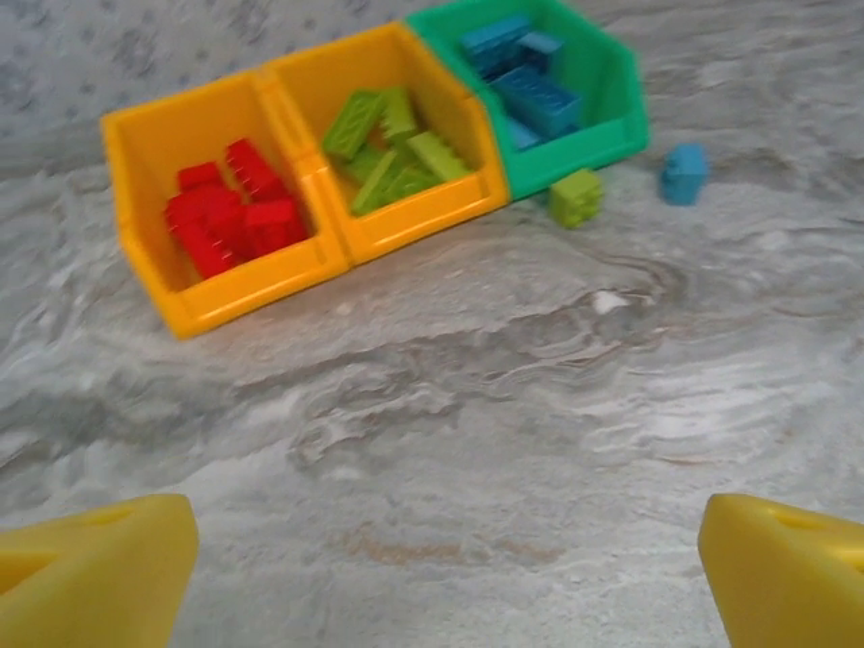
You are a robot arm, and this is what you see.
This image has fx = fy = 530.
Which direction, left or right, must x grow across the image so that the light blue lego brick at (542, 50) gets a smaller x than the lime green plastic brick at (361, 111)?
A) right B) left
B
Which side of the small blue brick at (535, 100), left or right in the image, would need padding to protect it from a sideways knock against the lime green plastic brick at (361, 111)?
A) left B) right
A
